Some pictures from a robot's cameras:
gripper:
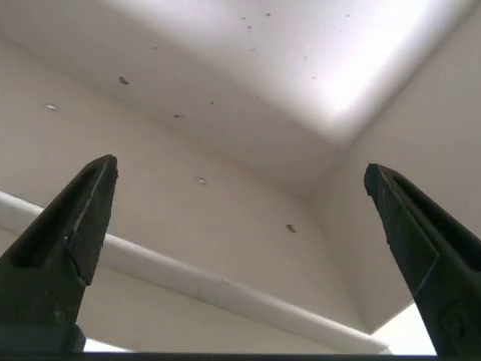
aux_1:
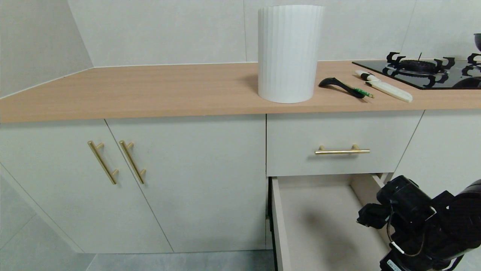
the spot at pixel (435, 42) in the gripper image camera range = 22 centimetres.
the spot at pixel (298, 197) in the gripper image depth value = 28 centimetres.
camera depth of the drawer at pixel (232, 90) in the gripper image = 24 centimetres.
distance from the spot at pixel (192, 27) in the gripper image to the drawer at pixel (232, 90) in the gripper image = 5 centimetres.
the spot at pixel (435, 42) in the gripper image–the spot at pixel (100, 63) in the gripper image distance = 22 centimetres.
